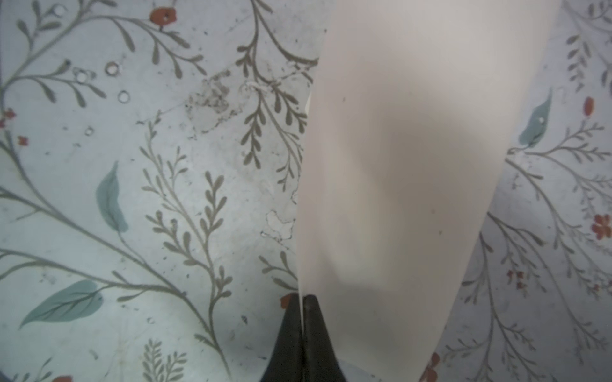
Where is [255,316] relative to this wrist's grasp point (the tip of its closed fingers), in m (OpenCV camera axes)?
(-0.022, 0.007, 0.006)

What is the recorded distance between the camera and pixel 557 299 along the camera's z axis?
0.385 ft

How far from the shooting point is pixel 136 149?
93mm

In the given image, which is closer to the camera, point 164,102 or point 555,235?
point 164,102

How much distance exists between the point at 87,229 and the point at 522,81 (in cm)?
22.0

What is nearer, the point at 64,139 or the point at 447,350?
the point at 64,139

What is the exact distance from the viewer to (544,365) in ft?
0.386

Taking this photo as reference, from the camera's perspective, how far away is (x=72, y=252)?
0.092m

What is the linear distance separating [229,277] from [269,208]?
0.035 metres

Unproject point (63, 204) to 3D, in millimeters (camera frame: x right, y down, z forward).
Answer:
(-103, 7, 91)

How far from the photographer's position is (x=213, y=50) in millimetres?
95

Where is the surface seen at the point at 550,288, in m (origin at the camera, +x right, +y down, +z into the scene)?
(0.135, 0.053, 0.117)

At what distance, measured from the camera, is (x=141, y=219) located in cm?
9.4

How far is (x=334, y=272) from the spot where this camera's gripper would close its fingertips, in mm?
21

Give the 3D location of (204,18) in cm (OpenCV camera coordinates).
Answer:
(-4.5, -7.0, 9.5)

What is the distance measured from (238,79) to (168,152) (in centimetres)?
4.4

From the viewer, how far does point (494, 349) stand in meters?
0.114

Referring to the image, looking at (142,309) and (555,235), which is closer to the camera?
(142,309)

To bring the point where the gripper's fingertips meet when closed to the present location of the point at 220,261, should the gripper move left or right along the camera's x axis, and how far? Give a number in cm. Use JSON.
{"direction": "left", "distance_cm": 3.8}

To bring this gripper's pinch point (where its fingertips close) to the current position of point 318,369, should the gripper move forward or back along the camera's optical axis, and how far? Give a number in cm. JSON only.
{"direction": "back", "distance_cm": 3.6}

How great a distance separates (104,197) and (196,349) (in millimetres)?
76

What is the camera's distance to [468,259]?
11.1 centimetres

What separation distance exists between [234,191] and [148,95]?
0.176 feet

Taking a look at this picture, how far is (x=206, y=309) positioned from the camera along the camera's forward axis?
9.8cm
